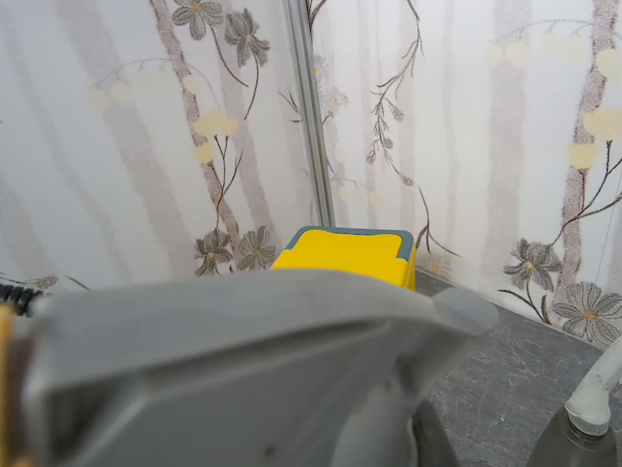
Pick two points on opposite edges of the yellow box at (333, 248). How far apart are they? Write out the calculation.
Actual size: about 21.1 cm
Endpoints: (289, 242), (414, 261)
Size in the image = sqrt((414 - 289)^2 + (261 - 242)^2) = 126 px
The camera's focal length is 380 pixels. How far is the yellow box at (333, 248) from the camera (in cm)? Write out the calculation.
Distance from the camera = focal length * actual size / size in the image = 380 * 21.1 / 126 = 63.6 cm
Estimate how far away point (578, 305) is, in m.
0.604
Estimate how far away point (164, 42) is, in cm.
62.7
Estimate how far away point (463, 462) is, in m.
0.465
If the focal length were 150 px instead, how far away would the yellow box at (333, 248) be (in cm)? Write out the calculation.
Distance from the camera = focal length * actual size / size in the image = 150 * 21.1 / 126 = 25.1 cm
